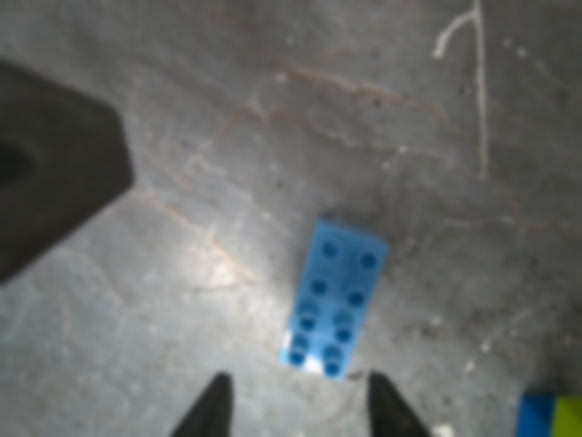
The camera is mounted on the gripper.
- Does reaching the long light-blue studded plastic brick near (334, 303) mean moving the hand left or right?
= right
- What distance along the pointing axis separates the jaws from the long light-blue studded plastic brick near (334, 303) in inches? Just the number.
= 1.2
